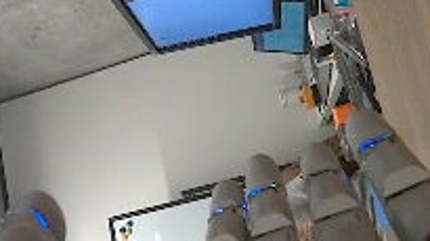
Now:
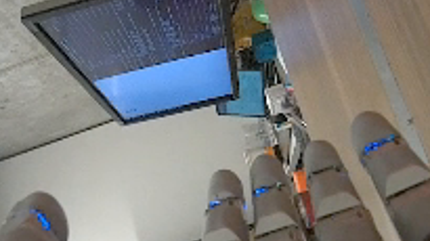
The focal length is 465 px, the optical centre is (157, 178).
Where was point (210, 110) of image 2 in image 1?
[247, 42]
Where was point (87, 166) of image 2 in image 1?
[118, 99]
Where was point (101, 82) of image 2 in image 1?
[136, 3]
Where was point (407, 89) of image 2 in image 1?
out of view
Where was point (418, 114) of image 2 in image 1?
out of view
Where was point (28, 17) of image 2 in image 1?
out of view
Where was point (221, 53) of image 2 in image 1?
out of view
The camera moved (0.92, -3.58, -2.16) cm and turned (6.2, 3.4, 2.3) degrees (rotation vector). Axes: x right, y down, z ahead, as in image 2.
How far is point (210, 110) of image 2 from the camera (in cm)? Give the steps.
Match in image 1: (247, 42)
Lens distortion: small, but non-square pixels can throw off triangulation
Estimated depth ~ 246.1 cm
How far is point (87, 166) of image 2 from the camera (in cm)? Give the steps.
Match in image 1: (118, 99)
Lens distortion: small, but non-square pixels can throw off triangulation
Estimated depth ~ 250.2 cm
